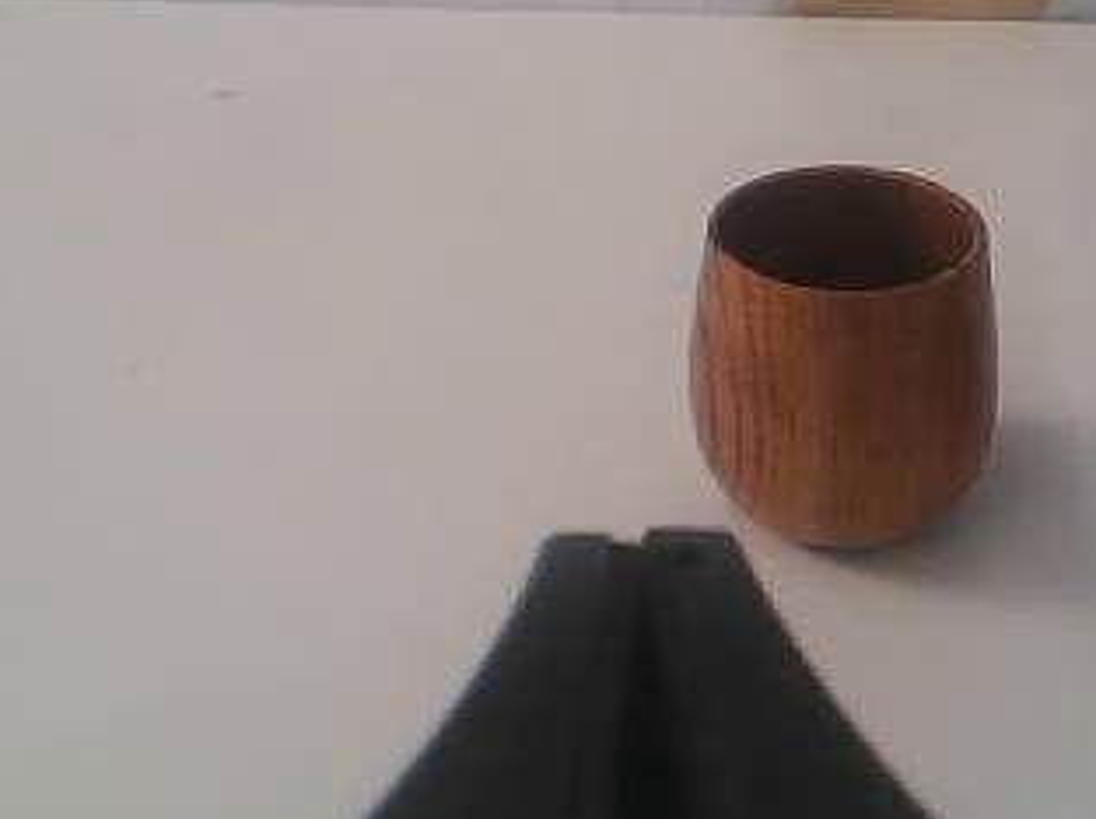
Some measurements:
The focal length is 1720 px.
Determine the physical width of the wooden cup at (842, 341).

7.2cm or so.

